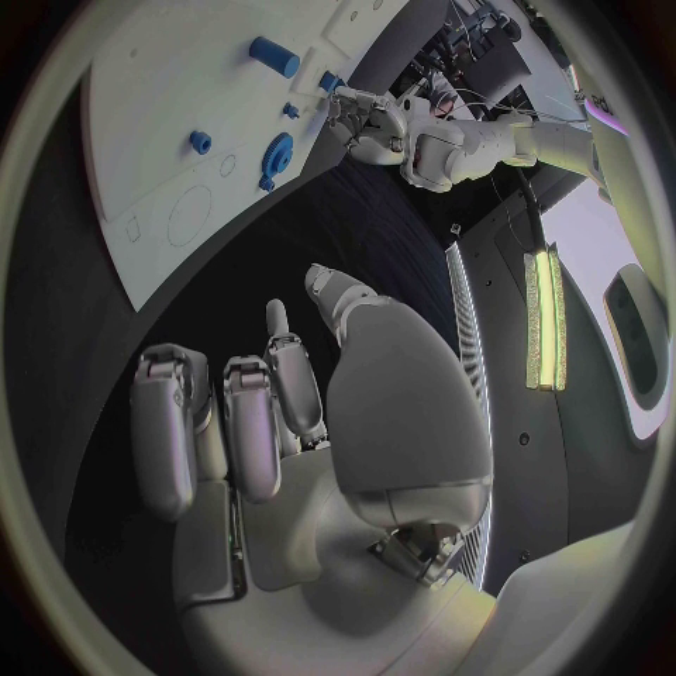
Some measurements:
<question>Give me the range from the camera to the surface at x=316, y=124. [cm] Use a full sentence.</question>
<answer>The estimated depth of the surface at x=316, y=124 from the camera is 26.4 cm.</answer>
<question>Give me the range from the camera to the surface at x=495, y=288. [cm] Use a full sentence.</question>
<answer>The estimated depth of the surface at x=495, y=288 from the camera is 146.6 cm.</answer>
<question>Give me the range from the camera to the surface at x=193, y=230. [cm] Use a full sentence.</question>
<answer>The estimated depth of the surface at x=193, y=230 from the camera is 17.4 cm.</answer>
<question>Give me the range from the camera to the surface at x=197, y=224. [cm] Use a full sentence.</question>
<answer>The estimated depth of the surface at x=197, y=224 from the camera is 17.6 cm.</answer>
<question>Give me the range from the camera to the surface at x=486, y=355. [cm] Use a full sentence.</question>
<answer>The estimated depth of the surface at x=486, y=355 from the camera is 125.9 cm.</answer>
